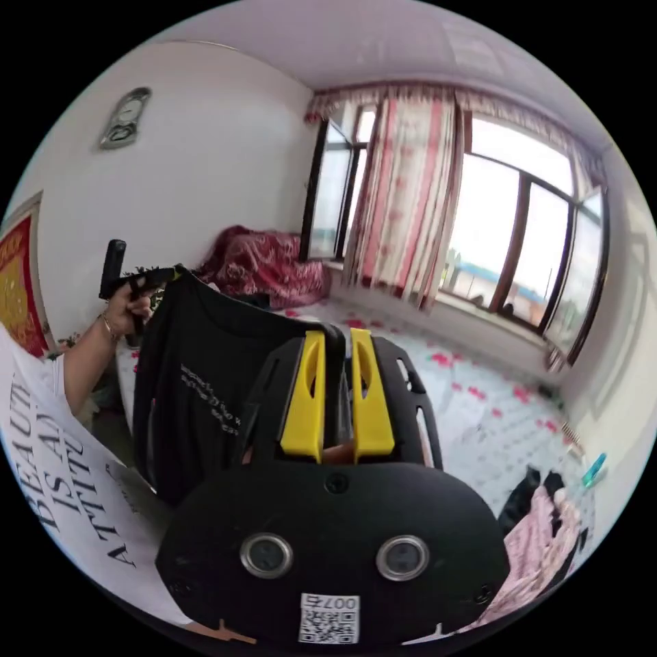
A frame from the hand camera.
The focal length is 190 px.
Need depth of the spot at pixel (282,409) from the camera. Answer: roughly 7.0cm
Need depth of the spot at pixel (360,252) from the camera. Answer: roughly 162.1cm
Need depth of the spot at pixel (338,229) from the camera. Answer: roughly 186.0cm
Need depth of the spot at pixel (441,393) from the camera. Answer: roughly 94.3cm
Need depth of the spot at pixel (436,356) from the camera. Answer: roughly 127.5cm
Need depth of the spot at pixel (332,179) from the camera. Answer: roughly 146.7cm
